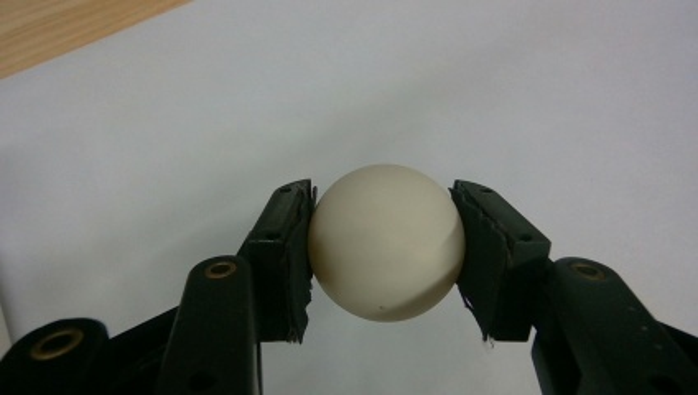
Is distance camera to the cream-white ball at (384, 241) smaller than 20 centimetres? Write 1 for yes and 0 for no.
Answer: 1
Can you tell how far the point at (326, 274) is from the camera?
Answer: 8.5 centimetres.
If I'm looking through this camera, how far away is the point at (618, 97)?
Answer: 23.5 centimetres.
